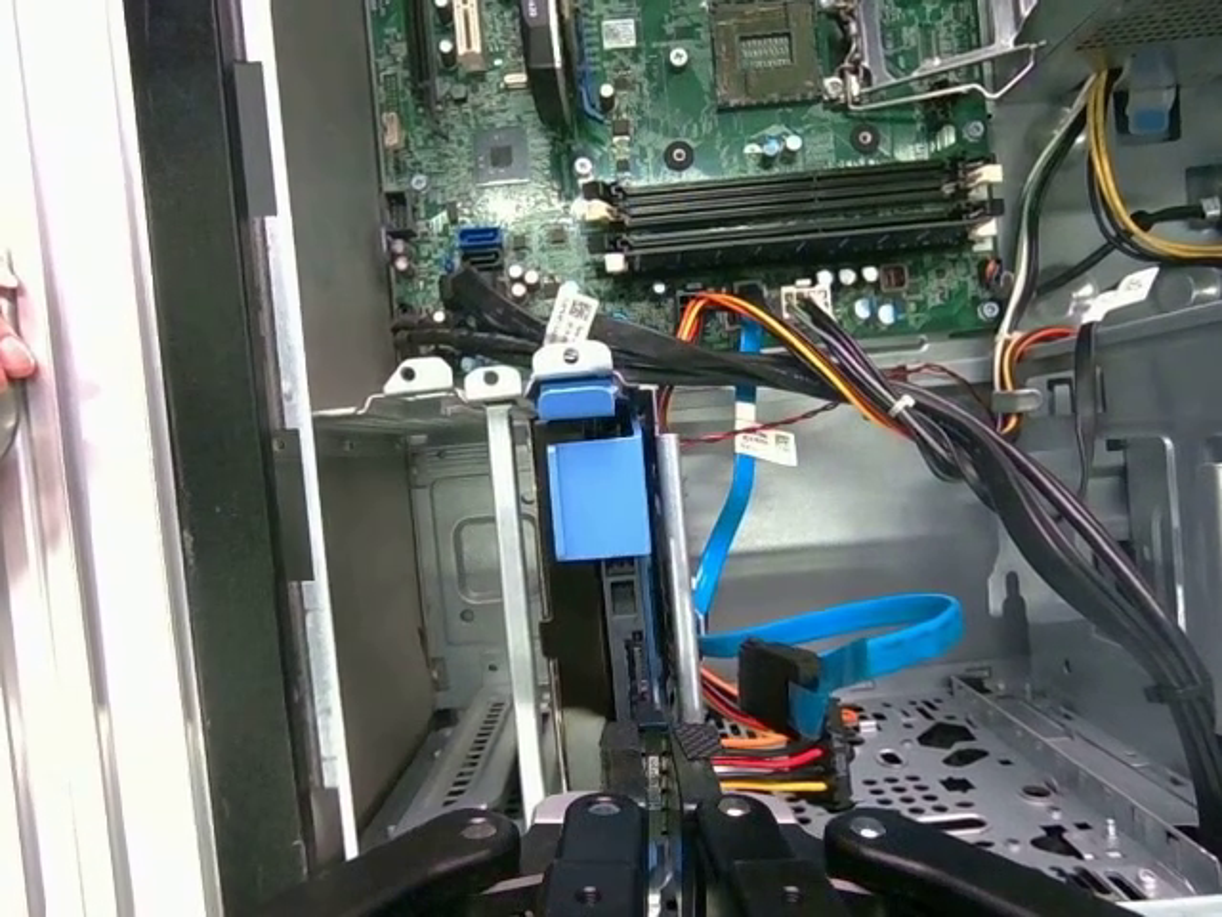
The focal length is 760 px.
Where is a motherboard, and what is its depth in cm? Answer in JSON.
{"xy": [646, 153], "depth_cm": 30.5}
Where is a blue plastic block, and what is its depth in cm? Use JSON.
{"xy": [600, 495], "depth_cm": 16.8}
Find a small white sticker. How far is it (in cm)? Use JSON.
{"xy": [575, 310], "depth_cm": 23.4}
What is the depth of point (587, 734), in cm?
17.4
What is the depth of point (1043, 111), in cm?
31.1
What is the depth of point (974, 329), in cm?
30.6
